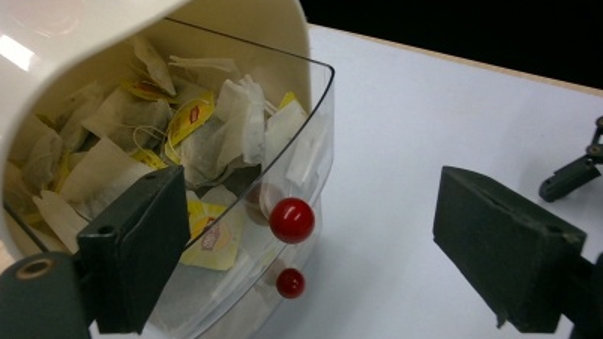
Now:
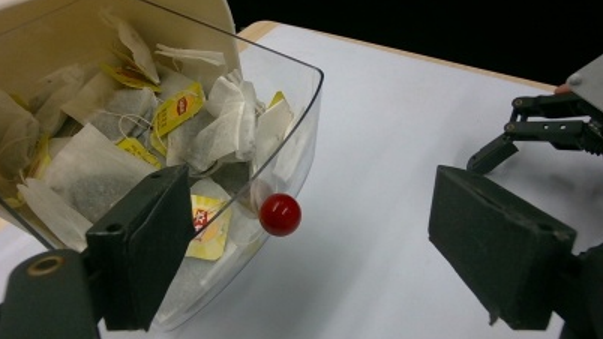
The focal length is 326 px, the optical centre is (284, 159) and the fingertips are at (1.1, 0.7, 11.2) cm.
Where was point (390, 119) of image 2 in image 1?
[441, 132]
